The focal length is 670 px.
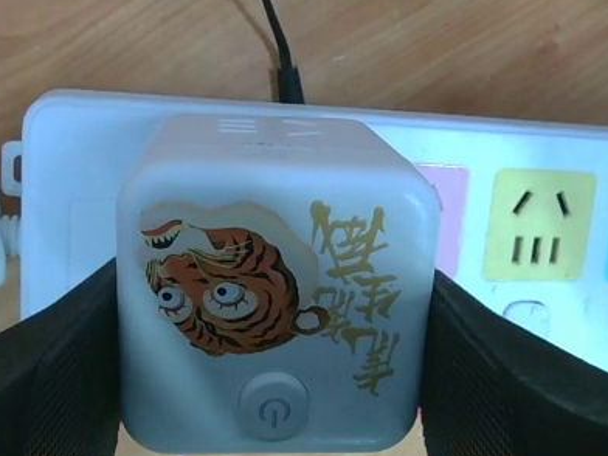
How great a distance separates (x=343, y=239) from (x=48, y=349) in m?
0.048

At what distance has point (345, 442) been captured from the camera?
4.81 inches

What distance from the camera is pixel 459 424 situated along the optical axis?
11.0 centimetres

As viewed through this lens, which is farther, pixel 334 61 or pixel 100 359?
pixel 334 61

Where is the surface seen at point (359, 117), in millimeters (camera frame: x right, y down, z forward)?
(15, -30, 181)

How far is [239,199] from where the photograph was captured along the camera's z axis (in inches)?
4.25

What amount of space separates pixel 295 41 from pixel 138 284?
12.4cm

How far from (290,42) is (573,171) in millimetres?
94

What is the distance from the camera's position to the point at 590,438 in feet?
0.216

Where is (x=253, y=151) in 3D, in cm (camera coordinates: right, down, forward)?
(-0.9, -1.3, 11.4)

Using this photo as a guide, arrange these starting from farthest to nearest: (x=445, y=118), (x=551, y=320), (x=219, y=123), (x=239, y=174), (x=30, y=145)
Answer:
(x=551, y=320) > (x=445, y=118) > (x=30, y=145) > (x=219, y=123) > (x=239, y=174)

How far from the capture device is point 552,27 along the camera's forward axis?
9.54 inches

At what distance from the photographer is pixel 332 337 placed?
0.380 ft

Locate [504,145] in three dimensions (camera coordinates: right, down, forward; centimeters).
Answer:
(5.7, -2.4, 19.1)

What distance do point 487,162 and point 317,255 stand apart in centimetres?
9.6

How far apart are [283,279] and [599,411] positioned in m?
0.054

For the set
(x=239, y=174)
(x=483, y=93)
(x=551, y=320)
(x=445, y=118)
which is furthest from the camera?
(x=483, y=93)

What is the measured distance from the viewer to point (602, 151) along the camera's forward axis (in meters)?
0.200

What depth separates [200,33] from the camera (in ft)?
0.654

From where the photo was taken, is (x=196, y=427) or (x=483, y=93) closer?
(x=196, y=427)

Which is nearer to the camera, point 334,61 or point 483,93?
point 334,61

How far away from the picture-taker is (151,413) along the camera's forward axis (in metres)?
0.117

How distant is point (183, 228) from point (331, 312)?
0.094ft
